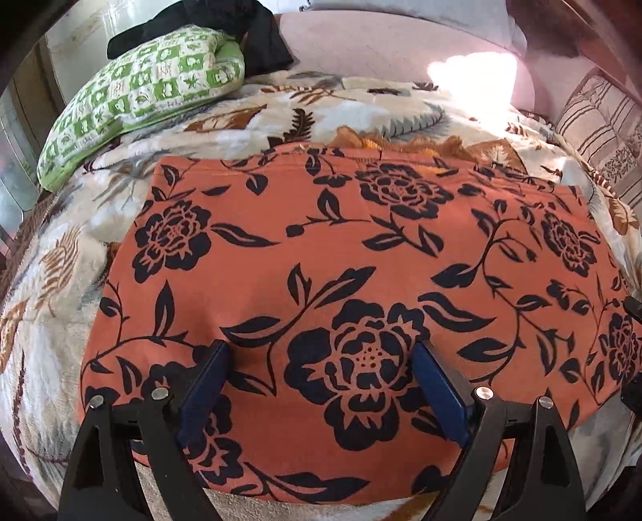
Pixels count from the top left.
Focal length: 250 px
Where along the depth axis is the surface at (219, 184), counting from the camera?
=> It's 18.0 cm away.
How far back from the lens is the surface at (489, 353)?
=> I'd estimate 9.5 cm.
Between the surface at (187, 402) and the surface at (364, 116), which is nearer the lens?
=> The surface at (187, 402).
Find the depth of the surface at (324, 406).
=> Its depth is about 9.2 cm.
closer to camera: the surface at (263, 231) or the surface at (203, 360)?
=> The surface at (203, 360) is nearer the lens.
